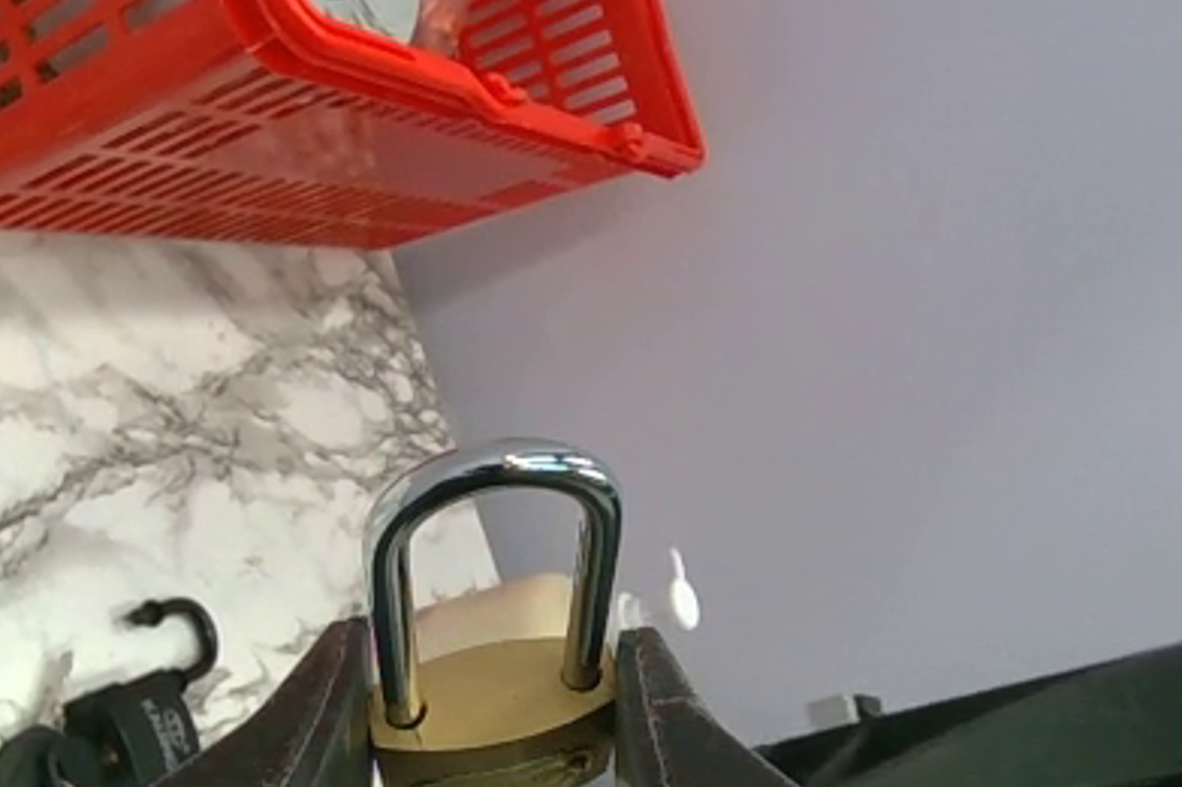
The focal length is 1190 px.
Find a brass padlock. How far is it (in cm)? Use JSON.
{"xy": [493, 701], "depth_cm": 11.3}
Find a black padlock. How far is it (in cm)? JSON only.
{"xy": [137, 725], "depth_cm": 50.3}
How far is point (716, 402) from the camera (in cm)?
82.4
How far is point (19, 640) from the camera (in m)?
0.497
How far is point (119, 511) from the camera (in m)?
0.566
